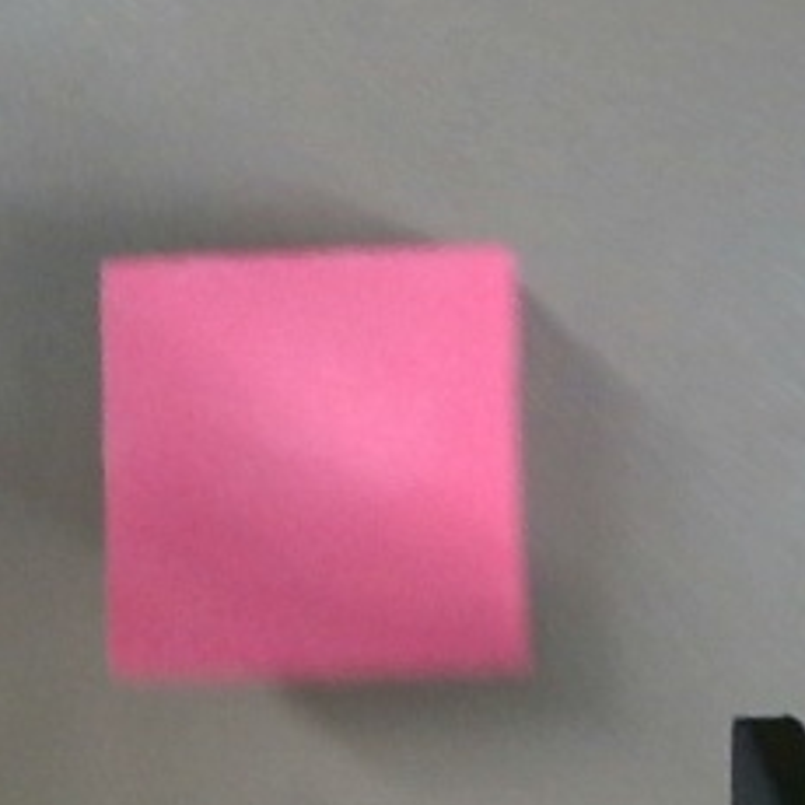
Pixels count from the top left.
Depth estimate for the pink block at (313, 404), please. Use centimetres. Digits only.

19.6

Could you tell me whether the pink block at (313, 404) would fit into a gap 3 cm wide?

nope

